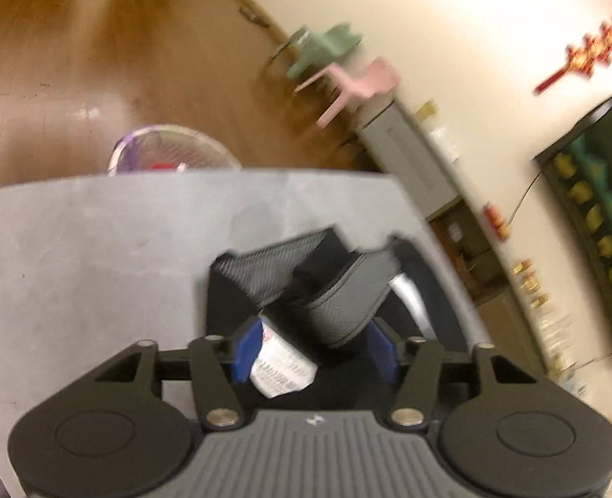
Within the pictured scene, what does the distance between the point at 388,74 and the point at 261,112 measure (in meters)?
0.927

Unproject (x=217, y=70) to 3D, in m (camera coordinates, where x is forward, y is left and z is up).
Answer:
(1.412, 0.471, 0.931)

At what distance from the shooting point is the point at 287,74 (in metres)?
1.939

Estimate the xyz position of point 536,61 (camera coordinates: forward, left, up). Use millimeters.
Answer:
(1234, -1357, 1127)

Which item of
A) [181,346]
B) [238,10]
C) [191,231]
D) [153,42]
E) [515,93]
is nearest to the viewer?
[181,346]

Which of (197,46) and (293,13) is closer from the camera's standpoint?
(197,46)

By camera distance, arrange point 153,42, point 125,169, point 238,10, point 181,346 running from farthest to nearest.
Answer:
point 238,10 > point 153,42 > point 125,169 > point 181,346

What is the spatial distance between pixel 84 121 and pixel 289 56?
1.895 metres

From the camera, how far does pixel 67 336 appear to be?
13.7 cm

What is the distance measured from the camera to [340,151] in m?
1.778

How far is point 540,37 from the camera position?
1163 mm

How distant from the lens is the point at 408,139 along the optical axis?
1513 mm

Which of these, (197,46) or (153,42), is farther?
(197,46)

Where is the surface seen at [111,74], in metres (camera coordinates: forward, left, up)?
(0.924, 0.776, 0.691)

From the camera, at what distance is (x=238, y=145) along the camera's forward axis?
1.210 m

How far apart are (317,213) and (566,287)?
1.798m

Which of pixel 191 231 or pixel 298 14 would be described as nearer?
pixel 191 231

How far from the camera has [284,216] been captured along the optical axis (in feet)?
1.066

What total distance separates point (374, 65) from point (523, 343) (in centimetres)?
190.0

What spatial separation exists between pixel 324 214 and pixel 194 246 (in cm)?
18.4

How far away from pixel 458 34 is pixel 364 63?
726 mm

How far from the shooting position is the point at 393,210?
20.88 inches

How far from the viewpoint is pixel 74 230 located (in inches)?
6.65
